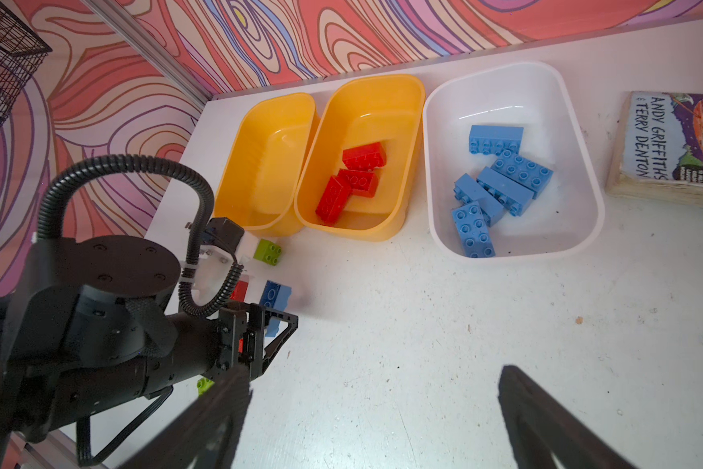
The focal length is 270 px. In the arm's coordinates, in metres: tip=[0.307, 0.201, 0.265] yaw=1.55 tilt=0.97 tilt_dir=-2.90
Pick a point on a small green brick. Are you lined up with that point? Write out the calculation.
Small green brick: pixel (269, 250)
Going straight down, the gripper lands at: (446, 369)
Offset right in the image ≈ -0.248 m
Offset up in the image ≈ 0.160 m
Image right, in the arm's axes = (cos(yaw), sin(yaw)) = (cos(1.55), sin(1.55)) = (0.021, 1.000)
Image up, in the arm's axes = (-sin(yaw), cos(yaw)) = (-1.000, 0.021)
Move = offset right · image right + offset up · image up = -0.248 · (0.021, 1.000) + 0.160 · (-1.000, 0.021) = (-0.165, -0.245) m
New position = tip + move = (0.307, 0.201) + (-0.165, -0.245) = (0.142, -0.044) m
Distance to move = √((-0.165)² + (-0.245)²) = 0.295 m
Lined up (within 0.02 m)? 0.295 ≥ 0.02, so no
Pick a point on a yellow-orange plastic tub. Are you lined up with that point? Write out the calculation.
Yellow-orange plastic tub: pixel (374, 109)
Going straight down, the gripper lands at: (446, 369)
Offset right in the image ≈ -0.072 m
Offset up in the image ≈ 0.381 m
Image right, in the arm's axes = (cos(yaw), sin(yaw)) = (cos(1.55), sin(1.55)) = (0.021, 1.000)
Image up, in the arm's axes = (-sin(yaw), cos(yaw)) = (-1.000, 0.021)
Move = offset right · image right + offset up · image up = -0.072 · (0.021, 1.000) + 0.381 · (-1.000, 0.021) = (-0.383, -0.064) m
New position = tip + move = (0.307, 0.201) + (-0.383, -0.064) = (-0.076, 0.137) m
Distance to move = √((-0.383)² + (-0.064)²) = 0.388 m
Lined up (within 0.02 m)? 0.388 ≥ 0.02, so no
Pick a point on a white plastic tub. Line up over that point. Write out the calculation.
White plastic tub: pixel (518, 94)
Going straight down, the gripper lands at: (446, 369)
Offset right in the image ≈ 0.142 m
Offset up in the image ≈ 0.319 m
Image right, in the arm's axes = (cos(yaw), sin(yaw)) = (cos(1.55), sin(1.55)) = (0.021, 1.000)
Image up, in the arm's axes = (-sin(yaw), cos(yaw)) = (-1.000, 0.021)
Move = offset right · image right + offset up · image up = 0.142 · (0.021, 1.000) + 0.319 · (-1.000, 0.021) = (-0.316, 0.149) m
New position = tip + move = (0.307, 0.201) + (-0.316, 0.149) = (-0.009, 0.350) m
Distance to move = √((-0.316)² + 0.149²) = 0.349 m
Lined up before the move (within 0.02 m)? 0.349 ≥ 0.02, so no
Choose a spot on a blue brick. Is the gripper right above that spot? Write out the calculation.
Blue brick: pixel (491, 139)
Going straight down, the gripper lands at: (446, 369)
Offset right in the image ≈ 0.095 m
Offset up in the image ≈ 0.254 m
Image right, in the arm's axes = (cos(yaw), sin(yaw)) = (cos(1.55), sin(1.55)) = (0.021, 1.000)
Image up, in the arm's axes = (-sin(yaw), cos(yaw)) = (-1.000, 0.021)
Move = offset right · image right + offset up · image up = 0.095 · (0.021, 1.000) + 0.254 · (-1.000, 0.021) = (-0.252, 0.100) m
New position = tip + move = (0.307, 0.201) + (-0.252, 0.100) = (0.055, 0.301) m
Distance to move = √((-0.252)² + 0.100²) = 0.271 m
Lined up (within 0.02 m)? 0.271 ≥ 0.02, so no
